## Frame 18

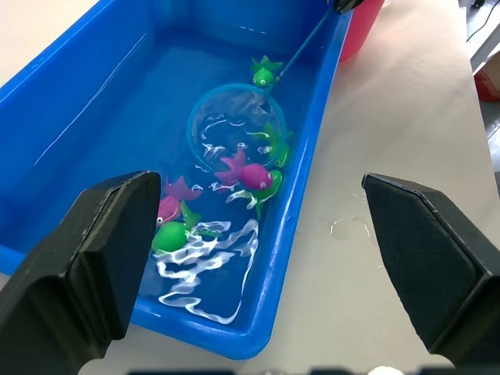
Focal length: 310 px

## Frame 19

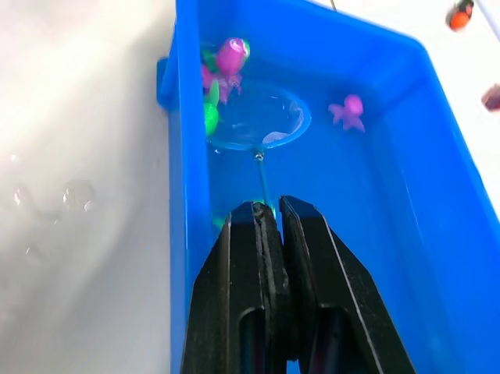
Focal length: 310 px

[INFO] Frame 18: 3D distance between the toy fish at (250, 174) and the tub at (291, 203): 5.5 centimeters
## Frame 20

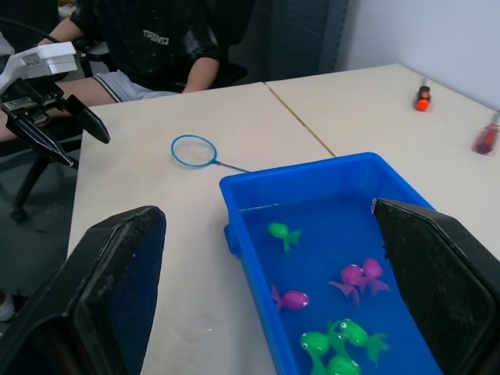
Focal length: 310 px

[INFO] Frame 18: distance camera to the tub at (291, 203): 16.1 centimeters
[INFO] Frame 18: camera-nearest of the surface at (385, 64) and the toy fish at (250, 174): the toy fish at (250, 174)
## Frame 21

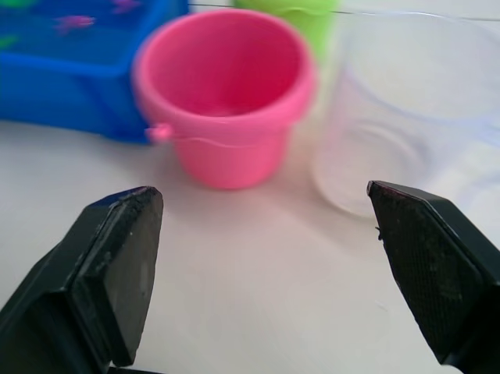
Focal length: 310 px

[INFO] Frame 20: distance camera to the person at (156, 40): 91.0 centimeters
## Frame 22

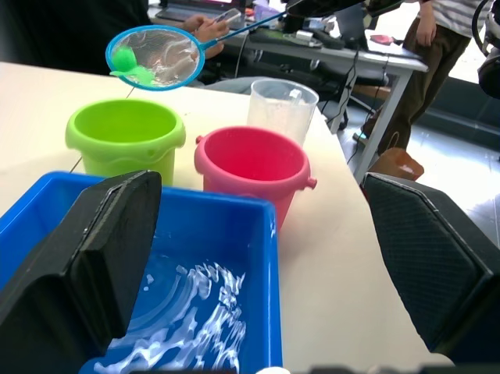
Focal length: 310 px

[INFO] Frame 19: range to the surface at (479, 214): 20.2 centimeters
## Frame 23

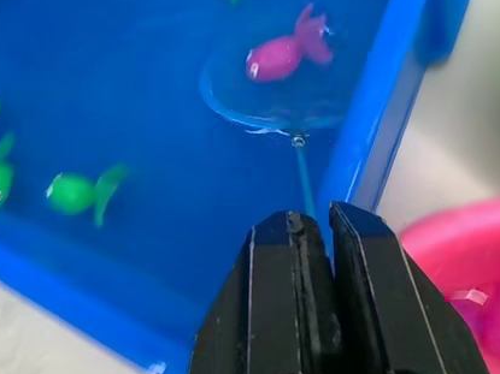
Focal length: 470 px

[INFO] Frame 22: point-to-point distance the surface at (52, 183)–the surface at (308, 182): 21.0 centimeters
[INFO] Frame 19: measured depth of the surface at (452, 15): 47.0 centimeters
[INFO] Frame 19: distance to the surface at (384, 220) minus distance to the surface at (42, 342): 10.2 centimeters
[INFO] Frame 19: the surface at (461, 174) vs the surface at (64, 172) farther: the surface at (461, 174)
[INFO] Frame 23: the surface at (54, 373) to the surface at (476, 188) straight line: 21.0 centimeters
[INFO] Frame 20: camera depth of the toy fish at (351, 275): 28.6 centimeters
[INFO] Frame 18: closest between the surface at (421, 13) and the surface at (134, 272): the surface at (134, 272)
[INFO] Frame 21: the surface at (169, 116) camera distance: 16.8 centimeters
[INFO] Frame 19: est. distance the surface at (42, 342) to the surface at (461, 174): 26.9 centimeters
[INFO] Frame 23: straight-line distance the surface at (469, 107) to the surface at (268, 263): 15.7 centimeters
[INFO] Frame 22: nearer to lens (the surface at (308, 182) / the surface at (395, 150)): the surface at (308, 182)
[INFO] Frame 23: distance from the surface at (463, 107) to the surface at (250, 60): 9.2 centimeters
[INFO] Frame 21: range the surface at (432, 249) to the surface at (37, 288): 7.9 centimeters
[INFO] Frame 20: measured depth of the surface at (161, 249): 9.4 centimeters
